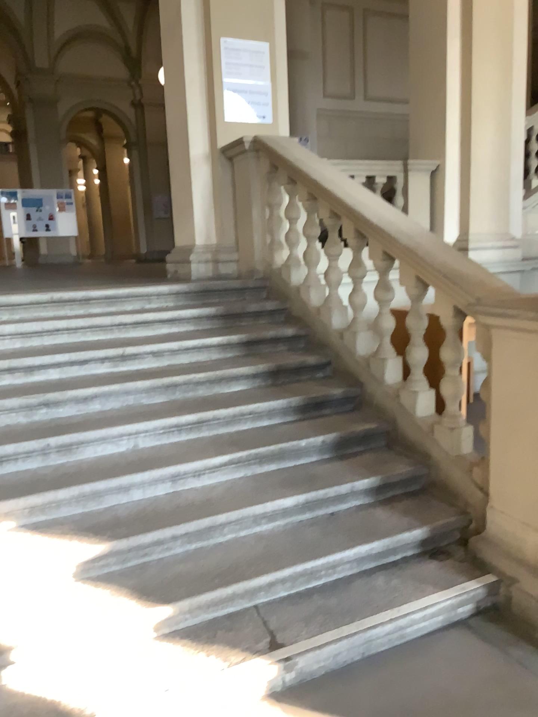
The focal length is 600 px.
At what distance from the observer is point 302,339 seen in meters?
4.03

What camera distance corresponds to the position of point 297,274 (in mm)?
4238

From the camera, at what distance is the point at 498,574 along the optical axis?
254cm

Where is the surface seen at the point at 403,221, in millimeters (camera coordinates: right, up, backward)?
(725, 691, -3197)

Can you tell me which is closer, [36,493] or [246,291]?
[36,493]

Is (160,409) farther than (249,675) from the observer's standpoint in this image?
Yes

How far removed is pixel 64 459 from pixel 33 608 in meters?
0.76

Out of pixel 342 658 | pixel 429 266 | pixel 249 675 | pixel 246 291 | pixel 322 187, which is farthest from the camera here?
pixel 246 291

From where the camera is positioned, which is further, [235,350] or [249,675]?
[235,350]

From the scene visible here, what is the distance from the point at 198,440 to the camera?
3.05 m

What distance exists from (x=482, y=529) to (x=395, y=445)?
0.71 metres

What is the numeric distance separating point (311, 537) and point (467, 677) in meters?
0.79

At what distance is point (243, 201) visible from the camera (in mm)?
4637

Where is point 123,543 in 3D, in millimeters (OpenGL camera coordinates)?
(-596, -795, -2467)

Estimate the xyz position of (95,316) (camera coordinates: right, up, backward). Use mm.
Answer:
(-1109, 219, -3846)

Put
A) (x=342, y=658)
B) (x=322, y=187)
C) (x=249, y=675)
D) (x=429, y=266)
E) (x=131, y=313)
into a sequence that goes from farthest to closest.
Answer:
1. (x=131, y=313)
2. (x=322, y=187)
3. (x=429, y=266)
4. (x=342, y=658)
5. (x=249, y=675)

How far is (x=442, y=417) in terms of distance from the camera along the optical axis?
9.81 ft

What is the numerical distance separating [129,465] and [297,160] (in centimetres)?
223

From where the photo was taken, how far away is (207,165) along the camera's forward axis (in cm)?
491

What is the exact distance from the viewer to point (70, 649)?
6.80ft

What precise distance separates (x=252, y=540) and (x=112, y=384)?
1253 millimetres

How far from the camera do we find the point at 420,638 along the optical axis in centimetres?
238

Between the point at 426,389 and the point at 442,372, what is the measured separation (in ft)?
0.50
